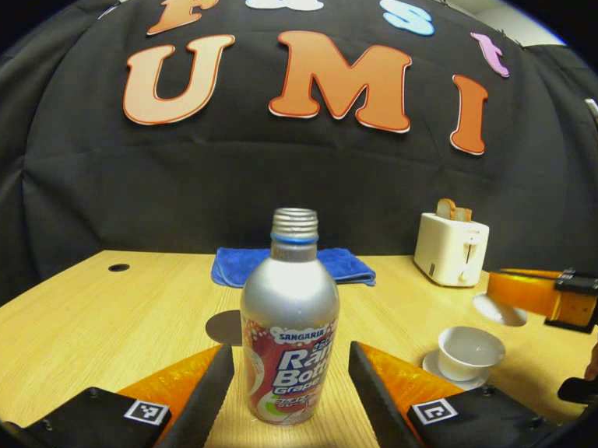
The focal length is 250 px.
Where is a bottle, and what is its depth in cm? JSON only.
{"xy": [290, 302], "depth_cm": 12.0}
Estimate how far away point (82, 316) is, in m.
0.257
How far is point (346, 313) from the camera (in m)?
0.338
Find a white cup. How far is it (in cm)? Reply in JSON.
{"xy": [470, 353], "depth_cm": 19.3}
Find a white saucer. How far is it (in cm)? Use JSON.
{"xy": [429, 365], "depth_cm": 19.5}
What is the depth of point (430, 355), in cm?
21.1
